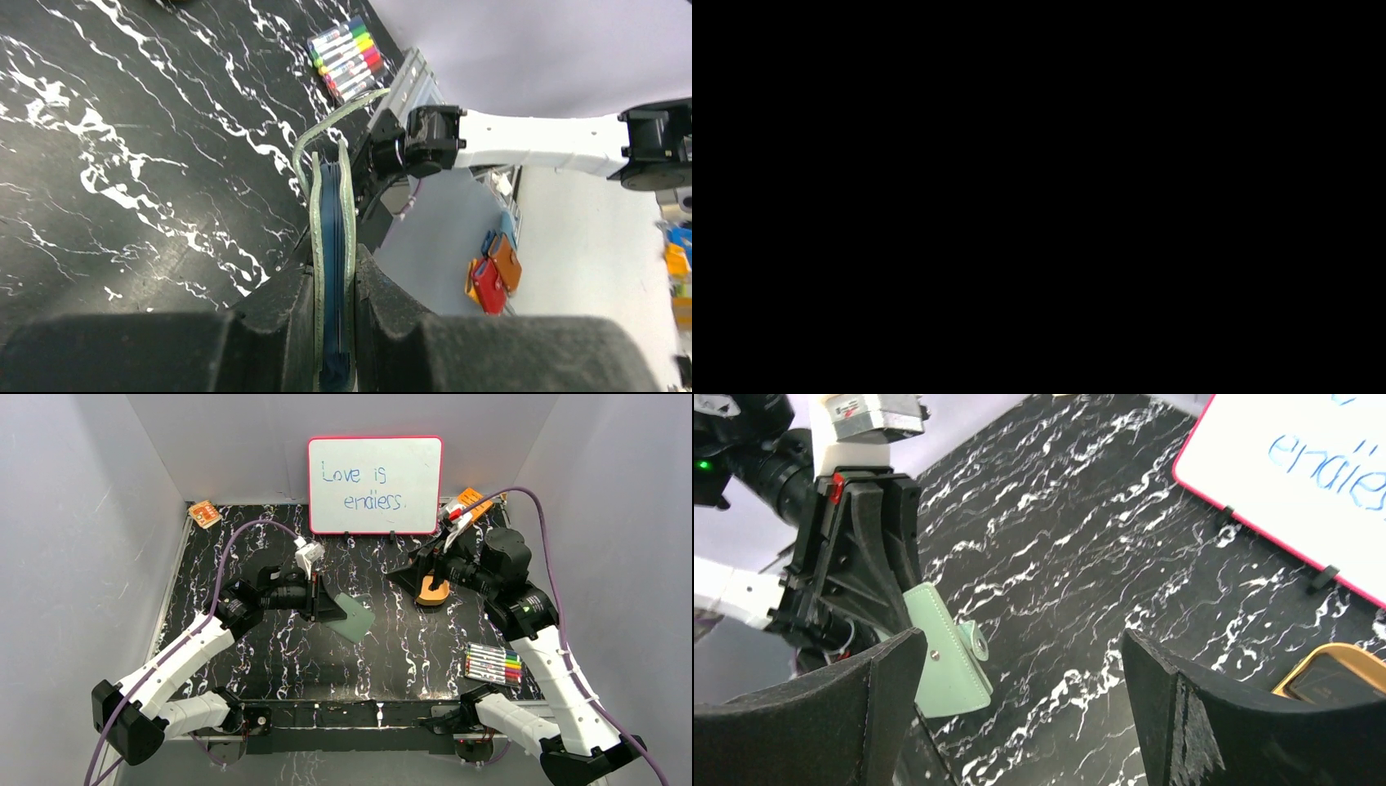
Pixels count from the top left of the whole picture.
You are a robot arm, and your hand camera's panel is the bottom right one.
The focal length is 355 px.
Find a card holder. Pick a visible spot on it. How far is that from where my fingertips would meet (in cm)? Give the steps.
Where the fingertips would meet: at (1022, 635), depth ~ 14.9 cm
Card holder: at (943, 659), depth ~ 27.0 cm
Forward = object depth - fingertip depth = 27.0 - 14.9 = 12.1 cm
Right of the fingertips ~ -6.6 cm
Down from the fingertips ~ 3.3 cm
Distance = sqrt(forward**2 + right**2 + down**2) = sqrt(12.1**2 + (-6.6)**2 + 3.3**2) = 14.2 cm
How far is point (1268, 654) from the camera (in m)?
0.445
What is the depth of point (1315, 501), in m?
0.447
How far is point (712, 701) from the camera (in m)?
0.627
